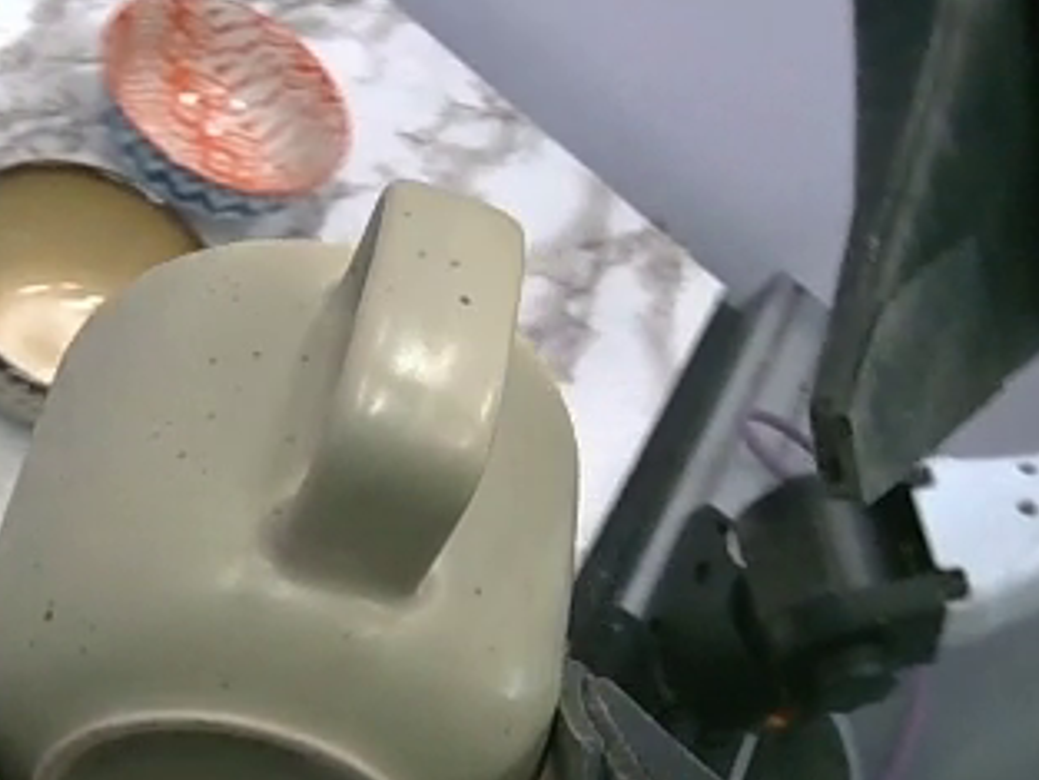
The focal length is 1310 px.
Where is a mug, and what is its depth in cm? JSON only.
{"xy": [267, 642], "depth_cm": 11.2}
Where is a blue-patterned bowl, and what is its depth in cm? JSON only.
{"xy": [230, 121], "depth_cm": 62.1}
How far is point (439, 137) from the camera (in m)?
0.72
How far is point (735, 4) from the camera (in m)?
0.70
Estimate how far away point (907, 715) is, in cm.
67.5
